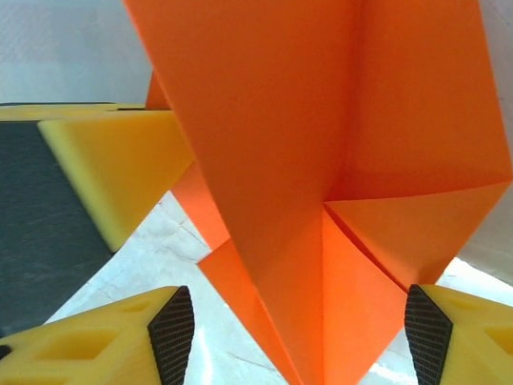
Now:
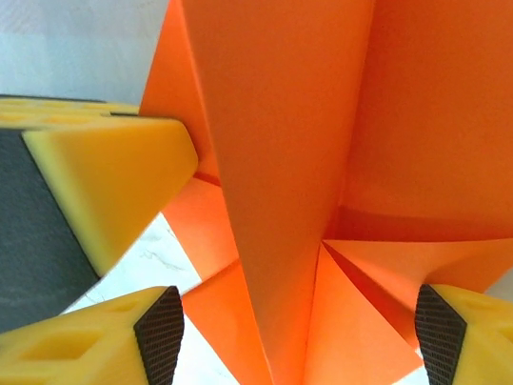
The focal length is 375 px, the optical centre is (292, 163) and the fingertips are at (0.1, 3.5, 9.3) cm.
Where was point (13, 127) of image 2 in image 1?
[30, 119]
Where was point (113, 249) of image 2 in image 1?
[124, 226]
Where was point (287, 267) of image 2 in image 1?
[284, 236]
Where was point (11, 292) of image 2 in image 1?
[35, 267]
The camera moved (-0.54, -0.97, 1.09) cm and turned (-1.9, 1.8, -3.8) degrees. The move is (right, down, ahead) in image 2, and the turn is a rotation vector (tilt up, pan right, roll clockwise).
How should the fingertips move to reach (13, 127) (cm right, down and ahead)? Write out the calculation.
Match in image 1: (30, 119)
Lens distortion: small
With the camera's turn undone = (30, 119) rotated by (1.9, -1.8, 3.8) degrees = (15, 87)
Parallax in y = 87 - 127 = -40 px
Pixels from centre = 87 - 163 = -76 px
Depth = (focal length * move down - pixels from centre * move ahead) / parallax = (375 * (-0.97) - (-76) * 1.09) / (-40) = (-363.75 - (-82.84)) / (-40) = -280.91 / (-40) = 7.0 cm
Right of the camera = (x - centre x) * depth / focal length = (13 - 292) * 7.0 / 375 = -5.2 cm
Down from the camera = (y - centre y) * depth / focal length = (127 - 163) * 7.0 / 375 = -0.7 cm
Offset = (right, down, depth) - fingertips = (-5.2, -0.7, 7.0) - (0.1, 3.5, 9.3) = (-5.3, -4.2, -2.3) cm
Is that point where the fingertips would close? no
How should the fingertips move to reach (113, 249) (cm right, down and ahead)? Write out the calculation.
Match in image 1: (124, 226)
Lens distortion: small
With the camera's turn undone = (124, 226) rotated by (1.9, -1.8, 3.8) degrees = (107, 202)
Parallax in y = 202 - 249 = -47 px
Pixels from centre = 202 - 163 = 39 px
Depth = (focal length * move down - pixels from centre * move ahead) / parallax = (375 * (-0.97) - 39 * 1.09) / (-47) = (-363.75 - 42.51) / (-47) = -406.26 / (-47) = 8.6 cm
Right of the camera = (x - centre x) * depth / focal length = (113 - 292) * 8.6 / 375 = -4.1 cm
Down from the camera = (y - centre y) * depth / focal length = (249 - 163) * 8.6 / 375 = 2.0 cm
Offset = (right, down, depth) - fingertips = (-4.1, 2.0, 8.6) - (0.1, 3.5, 9.3) = (-4.2, -1.5, -0.7) cm
Is that point where the fingertips would close? maybe
